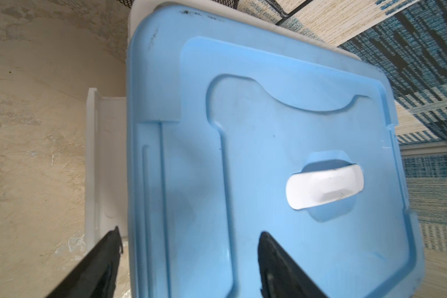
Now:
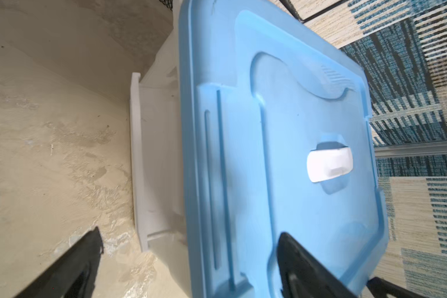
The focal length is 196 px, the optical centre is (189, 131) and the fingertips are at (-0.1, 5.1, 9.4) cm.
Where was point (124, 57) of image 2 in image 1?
[119, 69]
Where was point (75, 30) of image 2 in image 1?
[73, 50]
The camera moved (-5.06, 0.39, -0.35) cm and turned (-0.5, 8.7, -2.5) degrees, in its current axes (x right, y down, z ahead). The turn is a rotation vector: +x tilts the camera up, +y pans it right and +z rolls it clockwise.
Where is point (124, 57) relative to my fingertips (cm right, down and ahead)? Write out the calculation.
In image 1: (119, 69)
Lens distortion: small
Corrected for the turn = (119, 69) rotated by (0.5, -8.7, 2.5) degrees = (86, 59)
Shift in x = 86 − 124 = -38 px
Pixels from centre = 86 − 189 = -103 px
Depth = (focal length × move right − pixels from centre × move ahead) / shift = (196 × (-5.06) − (-103) × (-0.35)) / (-38) = (-991.76 − 36.05) / (-38) = -1027.81 / (-38) = 27.0 cm
Right of the camera ≈ -8.9 cm
Down from the camera ≈ -9.7 cm
From the fingertips = (right, down, depth) − fingertips = (-8.9, -9.7, 27.0) − (-0.1, 5.1, 9.4) = (-8.8, -14.8, 17.6) cm
Would closing now pinch that exact spot? no
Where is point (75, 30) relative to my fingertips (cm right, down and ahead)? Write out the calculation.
In image 1: (73, 50)
Lens distortion: small
Corrected for the turn = (73, 50) rotated by (0.5, -8.7, 2.5) degrees = (32, 33)
Shift in x = 32 − 75 = -43 px
Pixels from centre = 32 − 189 = -157 px
Depth = (focal length × move right − pixels from centre × move ahead) / shift = (196 × (-5.06) − (-157) × (-0.35)) / (-43) = (-991.76 − 54.95) / (-43) = -1046.71 / (-43) = 24.3 cm
Right of the camera ≈ -14.1 cm
Down from the camera ≈ -11.8 cm
From the fingertips = (right, down, depth) − fingertips = (-14.1, -11.8, 24.3) − (-0.1, 5.1, 9.4) = (-14.0, -16.9, 14.9) cm
Would closing now pinch that exact spot? no
